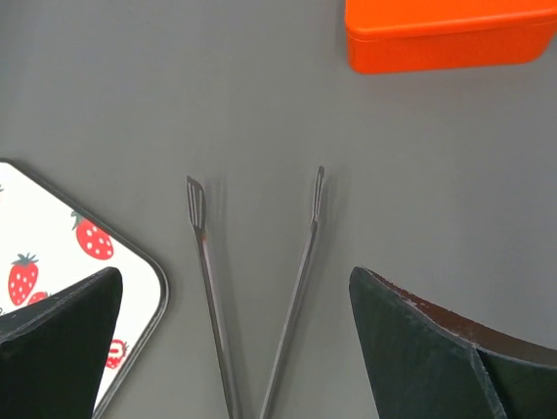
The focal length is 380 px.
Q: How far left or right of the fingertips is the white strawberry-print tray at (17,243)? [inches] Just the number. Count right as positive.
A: -11.3
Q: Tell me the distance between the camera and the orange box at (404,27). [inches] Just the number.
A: 13.5
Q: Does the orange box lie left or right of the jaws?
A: right
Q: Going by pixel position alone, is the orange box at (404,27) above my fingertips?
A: yes
